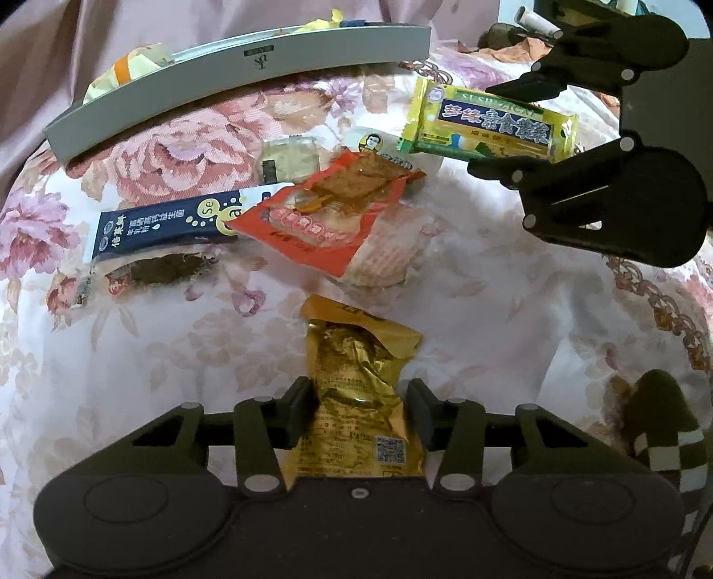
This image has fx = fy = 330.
By my estimate, the white sachet at column 374, row 143 is 24.4 cm from the camera.
Relative to the camera, the red snack pack at column 330, row 214 sits at a depth of 19.1 cm.
The depth of pixel column 527, row 436 is 7.3 cm.
